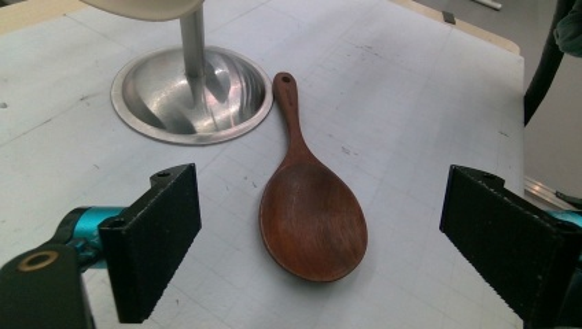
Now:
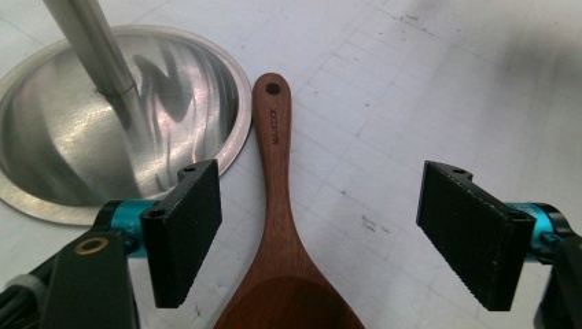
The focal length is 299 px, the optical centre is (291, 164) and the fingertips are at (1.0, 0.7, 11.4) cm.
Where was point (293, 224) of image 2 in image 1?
[304, 143]
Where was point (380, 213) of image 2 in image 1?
[352, 145]
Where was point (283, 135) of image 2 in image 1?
[294, 102]
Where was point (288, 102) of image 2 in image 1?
[295, 87]
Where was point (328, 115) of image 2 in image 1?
[319, 97]
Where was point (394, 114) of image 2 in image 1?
[358, 98]
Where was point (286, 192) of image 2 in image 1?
[299, 129]
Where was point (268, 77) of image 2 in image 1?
[282, 74]
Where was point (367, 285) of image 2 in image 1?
[347, 177]
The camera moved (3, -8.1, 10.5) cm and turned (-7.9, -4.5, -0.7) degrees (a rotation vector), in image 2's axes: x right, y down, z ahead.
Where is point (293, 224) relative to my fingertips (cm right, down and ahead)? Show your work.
Match in image 1: (304, 143)
Lens distortion: small
Without the rotation = (304, 143) rotated by (7.9, 4.5, 0.7) degrees = (329, 101)
Shift in y = 101 − 224 = -123 px
Pixels from centre = 101 − 164 = -63 px
Depth = (focal length × move down − pixels from centre × move ahead) / shift = (299 × (-8.1) − (-63) × 10.5) / (-123) = (-2421.9 − (-661.5)) / (-123) = -1760.4 / (-123) = 14.3 cm
Right of the camera = (x − centre x) × depth / focal length = (293 − 291) × 14.3 / 299 = 0.1 cm
Down from the camera = (y − centre y) × depth / focal length = (224 − 164) × 14.3 / 299 = 2.9 cm
From the fingertips = (right, down, depth) − fingertips = (0.1, 2.9, 14.3) − (1.0, 0.7, 11.4) = (-0.9, 2.2, 2.9) cm
Between the fingers? no
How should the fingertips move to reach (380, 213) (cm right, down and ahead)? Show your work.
Match in image 1: (352, 145)
Lens distortion: small
Without the rotation = (352, 145) rotated by (7.9, 4.5, 0.7) degrees = (379, 103)
Shift in y = 103 − 213 = -110 px
Pixels from centre = 103 − 164 = -61 px
Depth = (focal length × move down − pixels from centre × move ahead) / shift = (299 × (-8.1) − (-61) × 10.5) / (-110) = (-2421.9 − (-640.5)) / (-110) = -1781.4 / (-110) = 16.2 cm
Right of the camera = (x − centre x) × depth / focal length = (380 − 291) × 16.2 / 299 = 4.8 cm
Down from the camera = (y − centre y) × depth / focal length = (213 − 164) × 16.2 / 299 = 2.7 cm
From the fingertips = (right, down, depth) − fingertips = (4.8, 2.7, 16.2) − (1.0, 0.7, 11.4) = (3.8, 2.0, 4.8) cm
Between the fingers? no
